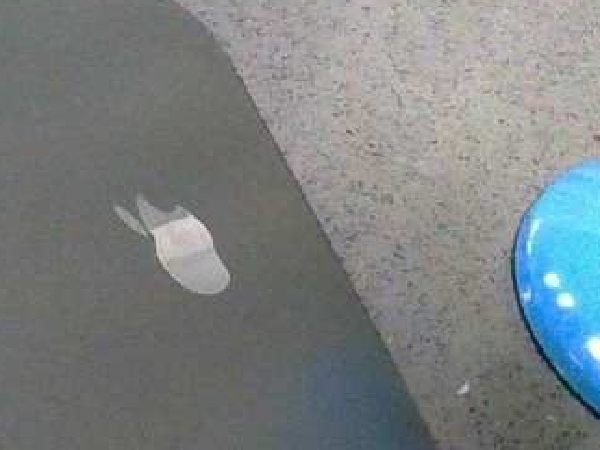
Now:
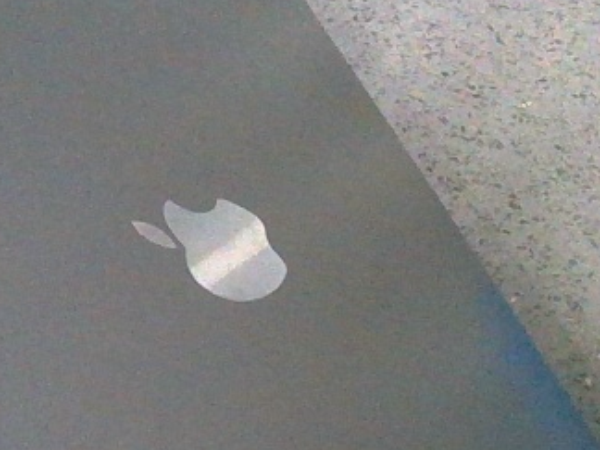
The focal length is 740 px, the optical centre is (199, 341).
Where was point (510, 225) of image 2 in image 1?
[393, 273]
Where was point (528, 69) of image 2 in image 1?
[422, 131]
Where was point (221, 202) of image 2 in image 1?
moved
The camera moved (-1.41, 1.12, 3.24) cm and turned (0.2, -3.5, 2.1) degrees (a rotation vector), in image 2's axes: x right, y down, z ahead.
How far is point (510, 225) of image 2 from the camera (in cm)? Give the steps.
Match in image 1: (393, 273)
Lens distortion: small
Corrected for the turn = (393, 273) rotated by (-0.2, 3.5, -2.1) degrees = (439, 266)
Shift in x = 439 - 510 = -71 px
Pixels from centre = 439 - 199 = 240 px
Depth = (focal length × move right - pixels from centre × move ahead) / shift = (740 × (-1.41) - 240 × 3.24) / (-71) = (-1043.4 - 777.6) / (-71) = -1821 / (-71) = 25.6 cm
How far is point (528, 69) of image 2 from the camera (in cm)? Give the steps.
Match in image 1: (422, 131)
Lens distortion: small
Corrected for the turn = (422, 131) rotated by (-0.2, 3.5, -2.1) degrees = (464, 121)
Shift in x = 464 - 528 = -64 px
Pixels from centre = 464 - 199 = 265 px
Depth = (focal length × move right - pixels from centre × move ahead) / shift = (740 × (-1.41) - 265 × 3.24) / (-64) = (-1043.4 - 858.6) / (-64) = -1902 / (-64) = 29.7 cm
